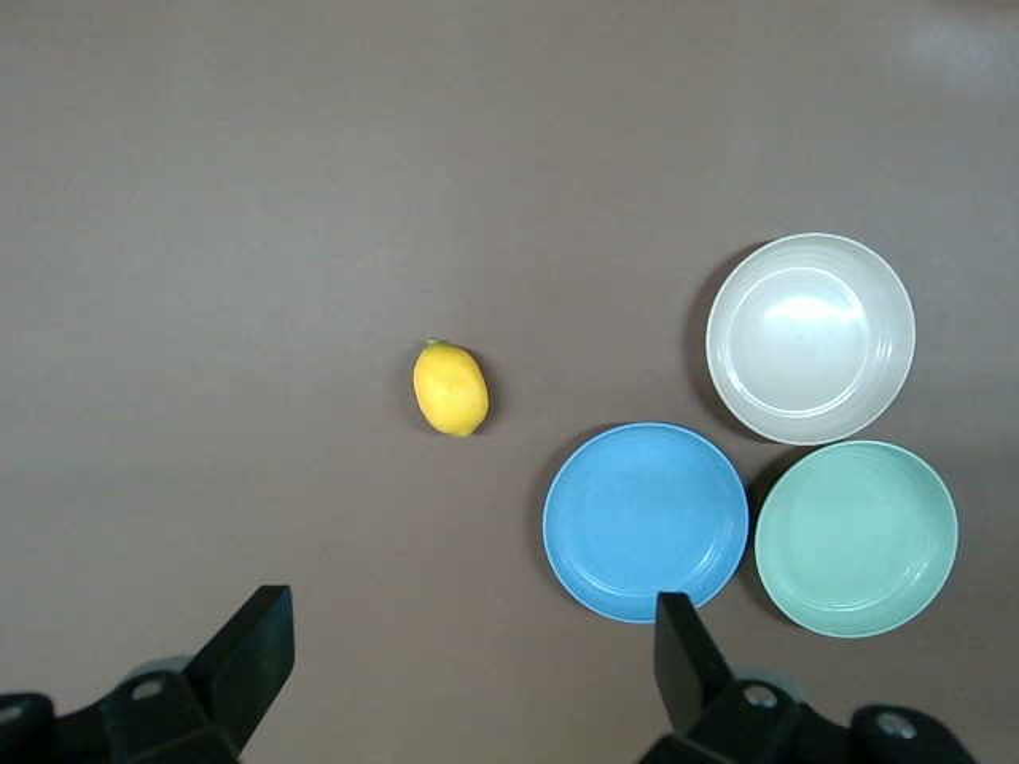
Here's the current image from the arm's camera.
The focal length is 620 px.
Width of the lemon please. Report lengths in millimeters.
61mm

Width of the pale mint green plate @ (857, 526) please. Report lengths in millimeters.
193mm

Width of the blue plate @ (645, 508) please. Report lengths in millimeters.
195mm

